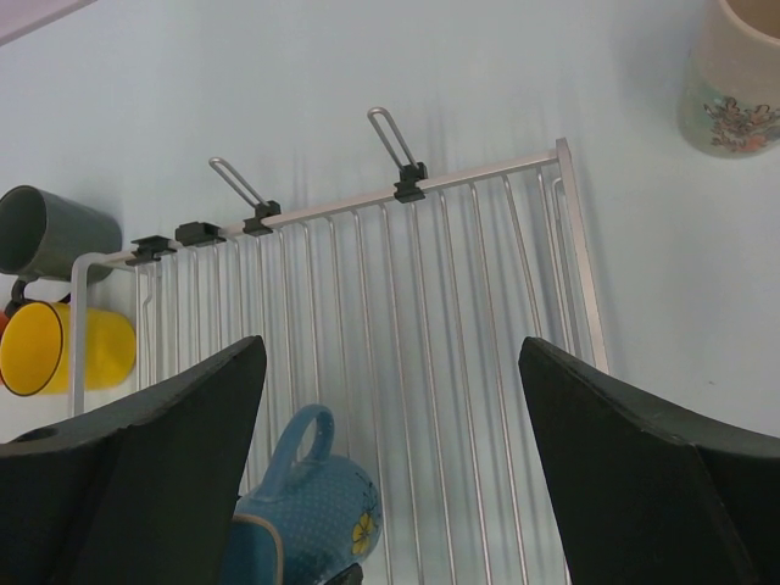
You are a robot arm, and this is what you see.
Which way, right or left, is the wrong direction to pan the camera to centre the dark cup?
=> right
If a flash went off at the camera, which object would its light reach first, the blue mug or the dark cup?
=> the blue mug
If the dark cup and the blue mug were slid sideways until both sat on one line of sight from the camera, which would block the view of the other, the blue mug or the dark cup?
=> the blue mug
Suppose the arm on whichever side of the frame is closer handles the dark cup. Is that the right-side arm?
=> no
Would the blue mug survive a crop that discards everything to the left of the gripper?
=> no
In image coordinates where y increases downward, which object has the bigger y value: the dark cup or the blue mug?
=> the blue mug
